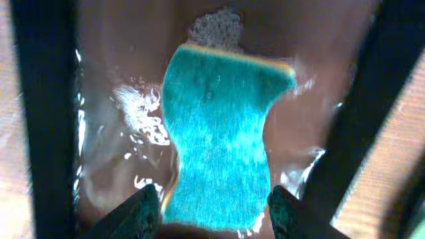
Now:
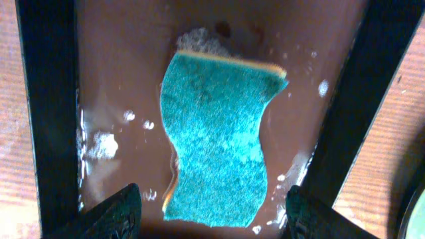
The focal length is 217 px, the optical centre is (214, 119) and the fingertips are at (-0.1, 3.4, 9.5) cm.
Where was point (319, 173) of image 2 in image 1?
[325, 176]
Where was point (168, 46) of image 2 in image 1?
[176, 33]
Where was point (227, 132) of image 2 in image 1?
[230, 131]
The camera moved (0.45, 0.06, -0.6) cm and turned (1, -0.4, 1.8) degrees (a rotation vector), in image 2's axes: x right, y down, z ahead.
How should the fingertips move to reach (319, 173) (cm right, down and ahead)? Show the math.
Same point in image 1: (325, 176)
Lens distortion: small
Corrected for the turn = (325, 176) rotated by (-1, 0.4, -1.8) degrees = (329, 177)
Parallax in x = 329 - 319 = 10 px
Pixels from centre = 329 - 214 = 115 px
Depth = (focal length × move right - pixels from centre × move ahead) / parallax = (217 × 0.45 - 115 × (-0.6)) / 10 = (97.65 - (-69)) / 10 = 166.65 / 10 = 16.7 cm
Right of the camera = (x - centre x) × depth / focal length = (319 - 214) × 16.7 / 217 = 8.1 cm
Down from the camera = (y - centre y) × depth / focal length = (173 - 119) × 16.7 / 217 = 4.2 cm
Offset = (right, down, depth) - fingertips = (8.1, 4.2, 16.7) - (-0.1, 3.4, 9.5) = (8.2, 0.8, 7.2) cm
Between the fingers? no
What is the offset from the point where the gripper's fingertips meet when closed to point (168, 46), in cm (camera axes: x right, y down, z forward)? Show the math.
Same point in image 1: (176, 33)
Lens distortion: small
Corrected for the turn = (176, 33) rotated by (-1, 0.4, -1.8) degrees = (175, 39)
Parallax in x = 175 - 168 = 7 px, too small to triangulate
Depth by eye ≈ 13.9 cm
Right of the camera = (x - centre x) × depth / focal length = (168 - 214) × 13.9 / 217 = -2.9 cm
Down from the camera = (y - centre y) × depth / focal length = (46 - 119) × 13.9 / 217 = -4.7 cm
Offset = (right, down, depth) - fingertips = (-2.9, -4.7, 13.9) - (-0.1, 3.4, 9.5) = (-2.8, -8.1, 4.4) cm
Between the fingers? no
